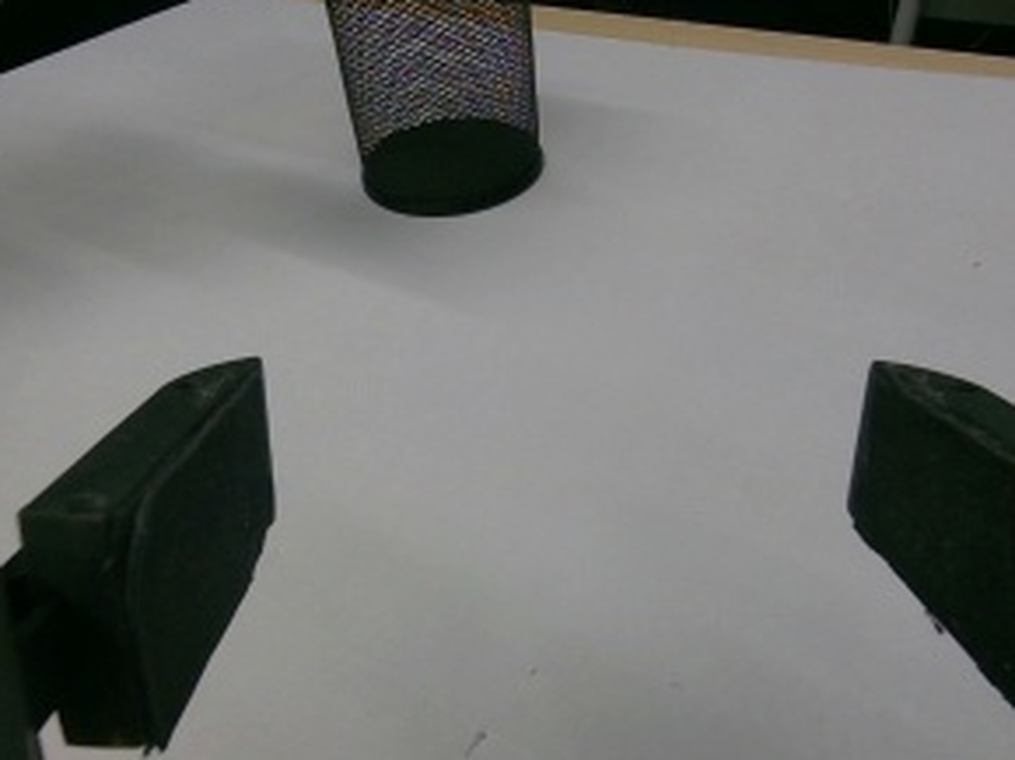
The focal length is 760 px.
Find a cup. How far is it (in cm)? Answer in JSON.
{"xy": [439, 82], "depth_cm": 28.4}
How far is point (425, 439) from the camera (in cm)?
22.7
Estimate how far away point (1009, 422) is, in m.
0.078
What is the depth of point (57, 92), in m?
0.478
